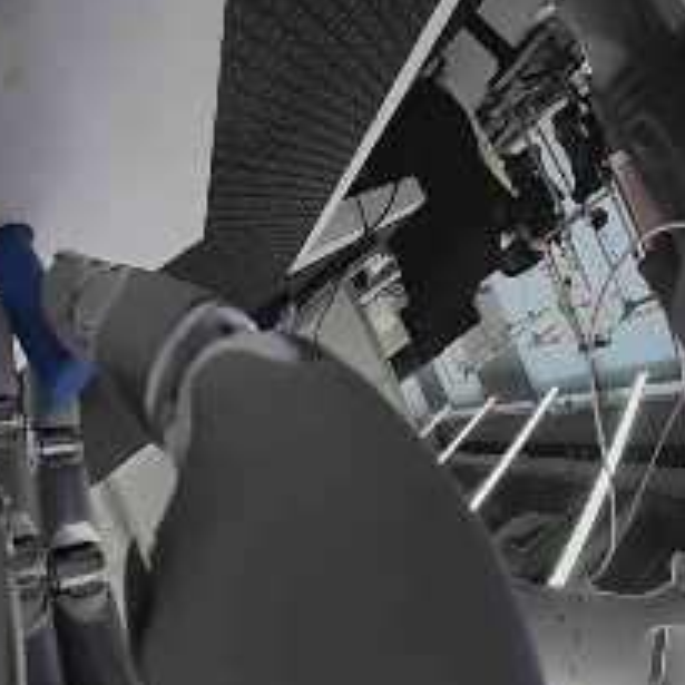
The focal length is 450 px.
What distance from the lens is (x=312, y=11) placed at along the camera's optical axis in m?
0.154

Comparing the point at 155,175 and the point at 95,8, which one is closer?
the point at 95,8

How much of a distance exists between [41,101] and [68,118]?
12mm

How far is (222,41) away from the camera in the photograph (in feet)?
0.425

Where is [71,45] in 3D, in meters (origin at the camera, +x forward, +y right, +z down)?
(0.085, -0.055, -0.059)

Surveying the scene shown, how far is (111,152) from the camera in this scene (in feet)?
0.411

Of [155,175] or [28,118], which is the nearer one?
[28,118]

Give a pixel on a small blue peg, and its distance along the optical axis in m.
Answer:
[28, 305], 0.098 m

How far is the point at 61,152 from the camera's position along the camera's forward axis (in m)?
0.106

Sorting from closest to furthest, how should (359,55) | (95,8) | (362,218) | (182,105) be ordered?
(95,8) < (182,105) < (359,55) < (362,218)

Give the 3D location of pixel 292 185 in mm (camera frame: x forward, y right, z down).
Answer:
(284, -28, -79)

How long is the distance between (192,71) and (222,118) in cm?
4.1

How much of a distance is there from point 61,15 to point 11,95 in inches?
0.75

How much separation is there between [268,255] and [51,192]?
27.2 centimetres

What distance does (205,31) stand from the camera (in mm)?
119

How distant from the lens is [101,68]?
9.8 cm

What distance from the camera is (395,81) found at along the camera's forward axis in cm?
25.6

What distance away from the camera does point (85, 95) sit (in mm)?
100
